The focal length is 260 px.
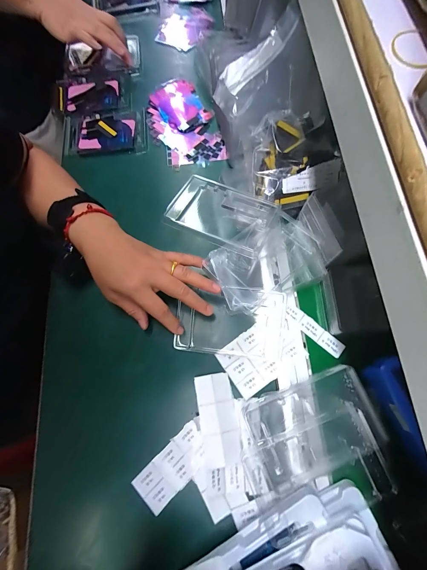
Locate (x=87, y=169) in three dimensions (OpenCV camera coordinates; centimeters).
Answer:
(-20.5, -18.8, 41.8)

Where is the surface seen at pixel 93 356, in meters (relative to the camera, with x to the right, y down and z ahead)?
(-0.224, 0.134, 0.480)

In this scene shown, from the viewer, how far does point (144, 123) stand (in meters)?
0.426

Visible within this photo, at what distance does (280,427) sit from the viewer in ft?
0.988

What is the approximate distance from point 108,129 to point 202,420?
0.460m

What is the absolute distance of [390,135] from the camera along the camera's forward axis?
14.7 centimetres

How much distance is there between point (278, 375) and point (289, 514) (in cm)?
13.2

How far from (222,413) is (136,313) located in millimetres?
156

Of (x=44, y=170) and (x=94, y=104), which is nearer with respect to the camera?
(x=44, y=170)

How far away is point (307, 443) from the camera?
29.4 cm

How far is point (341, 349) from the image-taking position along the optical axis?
32.8 centimetres

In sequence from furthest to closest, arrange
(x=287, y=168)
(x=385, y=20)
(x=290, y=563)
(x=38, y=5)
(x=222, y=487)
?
(x=38, y=5)
(x=287, y=168)
(x=222, y=487)
(x=290, y=563)
(x=385, y=20)

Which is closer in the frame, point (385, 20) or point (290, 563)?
point (385, 20)

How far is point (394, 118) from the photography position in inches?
5.71

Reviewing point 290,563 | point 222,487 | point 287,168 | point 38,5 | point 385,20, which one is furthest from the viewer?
point 38,5

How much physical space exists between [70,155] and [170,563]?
558 mm

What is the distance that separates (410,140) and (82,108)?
49.7cm

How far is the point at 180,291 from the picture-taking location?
29.0cm

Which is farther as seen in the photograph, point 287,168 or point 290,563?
point 287,168

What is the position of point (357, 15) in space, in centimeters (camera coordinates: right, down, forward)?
(9.4, -17.5, 16.7)

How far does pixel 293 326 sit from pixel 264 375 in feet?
0.242

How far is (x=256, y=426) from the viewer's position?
0.301m

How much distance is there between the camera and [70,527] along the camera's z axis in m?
0.371
